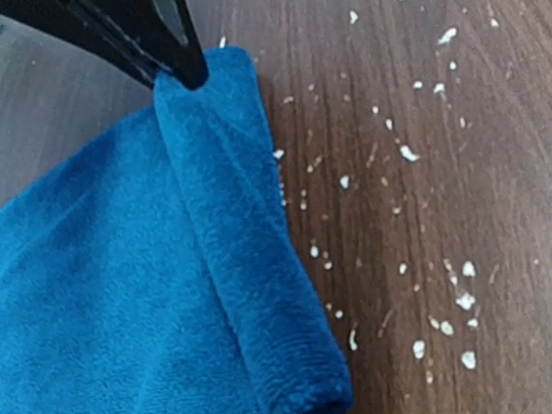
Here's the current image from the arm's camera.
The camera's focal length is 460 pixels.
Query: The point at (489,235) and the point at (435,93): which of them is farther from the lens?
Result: the point at (435,93)
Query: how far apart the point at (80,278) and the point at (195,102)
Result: ~8.9 cm
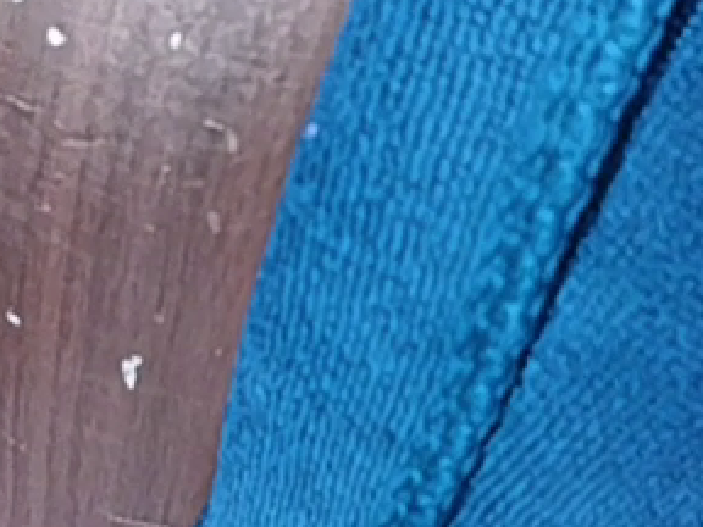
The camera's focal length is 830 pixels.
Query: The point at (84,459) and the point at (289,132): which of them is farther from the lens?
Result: the point at (84,459)
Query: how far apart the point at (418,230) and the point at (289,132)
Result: ~2.5 cm
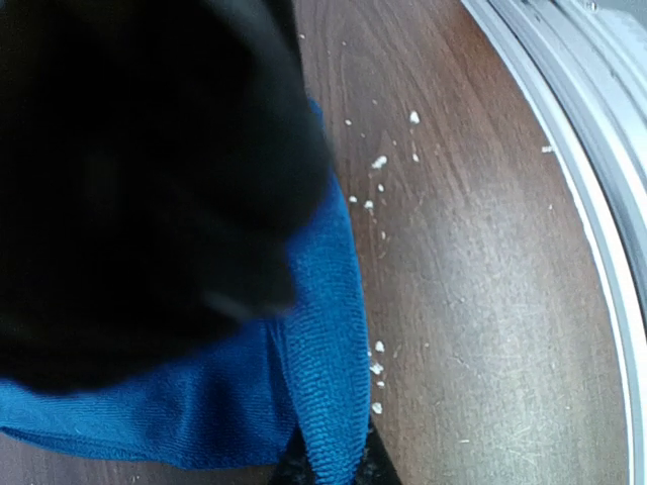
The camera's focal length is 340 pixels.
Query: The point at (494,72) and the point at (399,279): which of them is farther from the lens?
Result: the point at (494,72)
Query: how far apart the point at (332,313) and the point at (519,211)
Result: ~10.0 cm
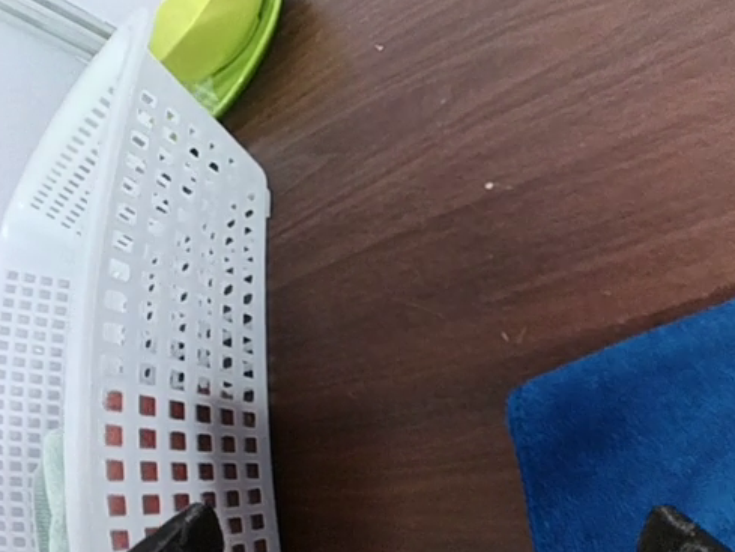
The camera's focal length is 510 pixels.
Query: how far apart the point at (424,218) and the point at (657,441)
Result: ~11.8 cm
